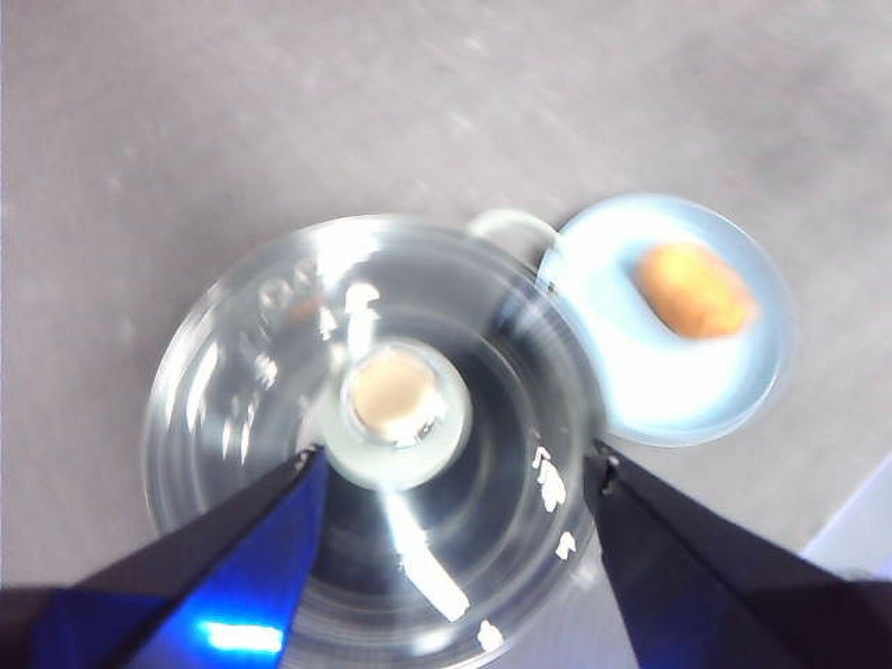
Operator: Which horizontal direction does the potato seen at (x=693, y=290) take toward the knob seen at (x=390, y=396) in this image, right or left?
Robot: Left.
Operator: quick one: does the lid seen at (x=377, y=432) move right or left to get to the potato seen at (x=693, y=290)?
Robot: Right.
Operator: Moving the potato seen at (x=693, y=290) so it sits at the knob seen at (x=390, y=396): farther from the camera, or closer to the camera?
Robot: Closer.
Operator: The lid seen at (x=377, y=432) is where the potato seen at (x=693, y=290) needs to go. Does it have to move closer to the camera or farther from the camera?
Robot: Closer.
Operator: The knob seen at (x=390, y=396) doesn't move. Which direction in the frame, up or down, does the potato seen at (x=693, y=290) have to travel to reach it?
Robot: Down.
